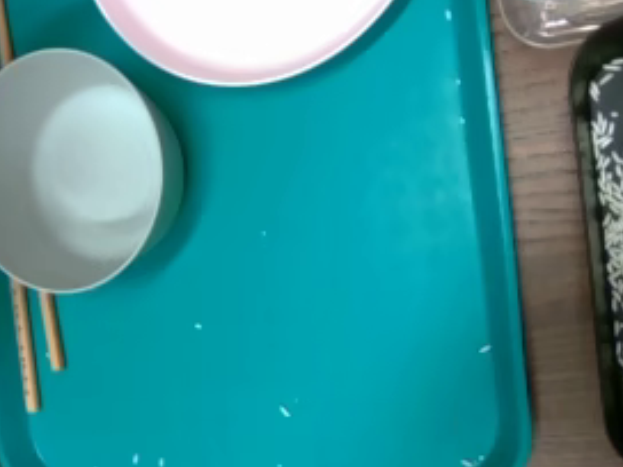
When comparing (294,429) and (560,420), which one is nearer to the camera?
(560,420)

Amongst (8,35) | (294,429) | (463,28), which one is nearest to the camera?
(463,28)

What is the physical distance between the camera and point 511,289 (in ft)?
1.098

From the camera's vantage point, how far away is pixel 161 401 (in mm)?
407

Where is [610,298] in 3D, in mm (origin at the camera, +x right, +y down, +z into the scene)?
(134, 30, 334)

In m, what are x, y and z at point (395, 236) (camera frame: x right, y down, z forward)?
(0.041, 0.002, 0.362)

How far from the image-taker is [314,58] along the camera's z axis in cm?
35.6

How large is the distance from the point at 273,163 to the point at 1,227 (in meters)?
0.148

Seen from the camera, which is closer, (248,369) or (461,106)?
(461,106)

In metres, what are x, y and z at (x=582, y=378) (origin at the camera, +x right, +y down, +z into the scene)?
(0.125, 0.067, 0.342)

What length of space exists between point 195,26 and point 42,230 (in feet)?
0.456

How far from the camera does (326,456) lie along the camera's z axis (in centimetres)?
37.9

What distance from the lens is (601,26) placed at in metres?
0.313

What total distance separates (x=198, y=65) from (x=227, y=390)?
170mm

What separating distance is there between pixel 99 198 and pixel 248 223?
8.9cm

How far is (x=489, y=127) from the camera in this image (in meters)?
0.337

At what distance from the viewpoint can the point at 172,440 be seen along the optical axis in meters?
0.406

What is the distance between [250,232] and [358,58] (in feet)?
0.335

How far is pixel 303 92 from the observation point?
1.219ft

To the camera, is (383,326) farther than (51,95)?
No

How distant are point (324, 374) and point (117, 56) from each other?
20.2 cm

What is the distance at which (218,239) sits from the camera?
390 mm

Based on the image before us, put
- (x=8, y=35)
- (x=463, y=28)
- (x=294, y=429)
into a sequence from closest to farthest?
(x=463, y=28)
(x=294, y=429)
(x=8, y=35)
